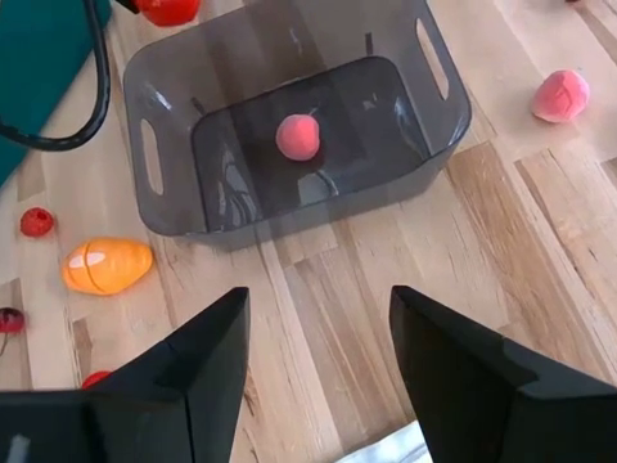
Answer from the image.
1. Is the small red cherry @ (x=36, y=219) sitting left or right of the fingertips? Return JSON.
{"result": "left"}
2. Is the small orange ridged toy fruit to the gripper's left or to its right? Return JSON.
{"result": "left"}
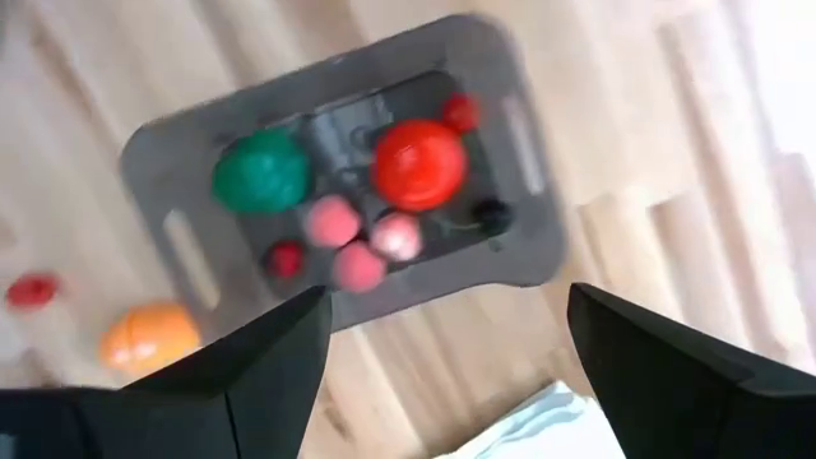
3. Is the small red berry @ (x=32, y=291) sitting left or right of the fingertips? Return JSON.
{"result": "left"}
